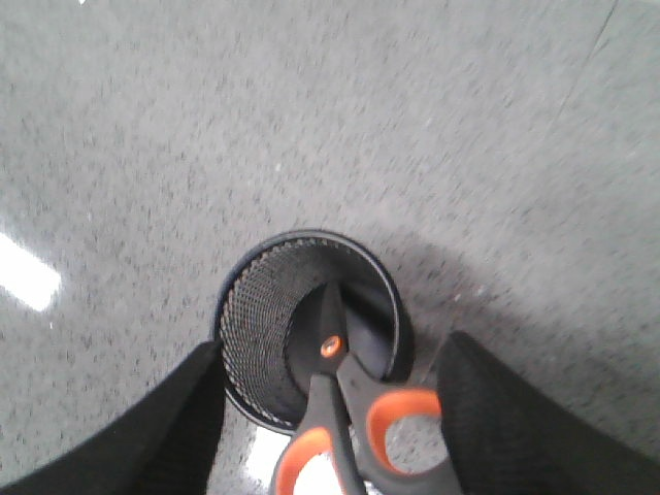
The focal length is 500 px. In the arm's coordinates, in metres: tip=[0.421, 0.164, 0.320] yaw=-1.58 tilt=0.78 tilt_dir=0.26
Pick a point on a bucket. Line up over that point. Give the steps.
Bucket: at (258, 320)
Spot straight below the gripper: (381, 394)
Offset right in the image ≈ -0.074 m
Offset up in the image ≈ 0.046 m
Image right, in the arm's axes = (cos(yaw), sin(yaw)) = (cos(-1.58), sin(-1.58)) = (-0.009, -1.000)
Image up, in the arm's axes = (-sin(yaw), cos(yaw)) = (1.000, -0.009)
Move = offset right × image right + offset up × image up = -0.074 × (-0.009, -1.000) + 0.046 × (1.000, -0.009) = (0.047, 0.074) m
Goal = tip + move = (0.421, 0.164) + (0.047, 0.074) = (0.468, 0.238) m
Length of the move = √(0.047² + 0.074²) = 0.088 m
Lined up already (within 0.02 m)? 0.088 ≥ 0.02, so no
